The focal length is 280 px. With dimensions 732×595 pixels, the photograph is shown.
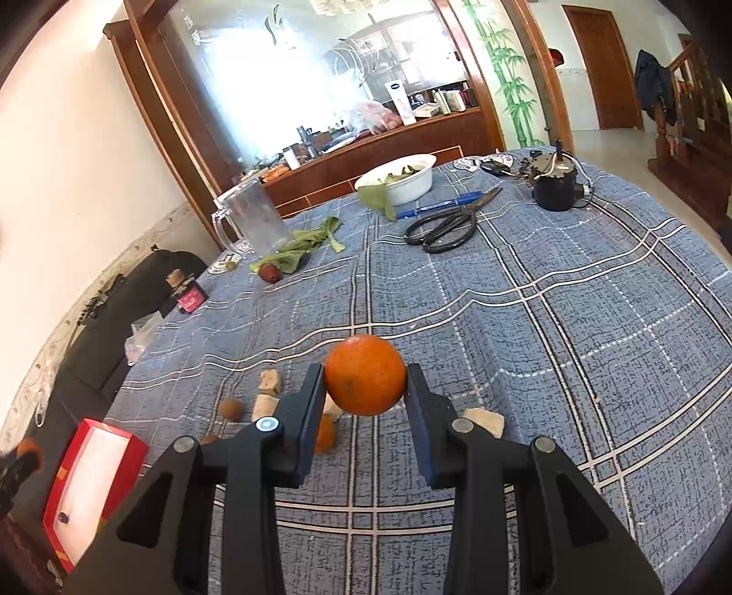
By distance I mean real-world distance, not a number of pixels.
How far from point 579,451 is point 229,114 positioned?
1687mm

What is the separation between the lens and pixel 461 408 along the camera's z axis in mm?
162

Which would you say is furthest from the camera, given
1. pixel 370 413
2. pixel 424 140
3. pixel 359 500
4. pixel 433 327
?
pixel 424 140

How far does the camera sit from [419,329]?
0.757ft

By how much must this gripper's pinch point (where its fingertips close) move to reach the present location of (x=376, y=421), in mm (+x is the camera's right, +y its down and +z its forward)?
(8, 45, 51)

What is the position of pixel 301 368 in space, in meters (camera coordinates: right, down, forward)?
(-0.056, 0.060, 0.249)

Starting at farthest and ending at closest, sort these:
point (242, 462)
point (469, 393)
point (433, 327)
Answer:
point (433, 327) > point (469, 393) > point (242, 462)

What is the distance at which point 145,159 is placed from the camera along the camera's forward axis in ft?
3.824

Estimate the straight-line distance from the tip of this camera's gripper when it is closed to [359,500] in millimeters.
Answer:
83

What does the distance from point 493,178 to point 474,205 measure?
0.323 feet

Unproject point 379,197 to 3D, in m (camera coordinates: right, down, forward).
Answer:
(0.025, -0.162, 0.416)

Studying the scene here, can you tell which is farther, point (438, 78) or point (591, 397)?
point (438, 78)

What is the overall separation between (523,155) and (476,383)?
0.481 m

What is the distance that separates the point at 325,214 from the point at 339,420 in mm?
454

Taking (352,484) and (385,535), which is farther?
(352,484)

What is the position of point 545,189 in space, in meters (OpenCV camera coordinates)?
(0.211, -0.131, 0.257)

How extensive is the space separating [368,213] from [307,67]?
901 millimetres

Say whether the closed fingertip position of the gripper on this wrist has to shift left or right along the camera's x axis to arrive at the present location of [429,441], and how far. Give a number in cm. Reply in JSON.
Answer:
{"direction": "right", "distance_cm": 1.8}

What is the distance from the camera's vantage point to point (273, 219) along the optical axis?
1.542 ft

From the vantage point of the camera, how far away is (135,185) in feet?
3.731

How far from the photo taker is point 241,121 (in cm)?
113.1

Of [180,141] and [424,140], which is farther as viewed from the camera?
[180,141]

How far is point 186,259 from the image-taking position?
1268mm

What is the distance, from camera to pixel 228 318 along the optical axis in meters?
0.394

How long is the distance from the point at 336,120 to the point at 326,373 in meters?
1.159

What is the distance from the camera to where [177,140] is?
1.139 metres

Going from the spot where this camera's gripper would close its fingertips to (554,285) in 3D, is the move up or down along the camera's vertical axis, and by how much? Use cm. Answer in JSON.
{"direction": "up", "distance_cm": 5.0}
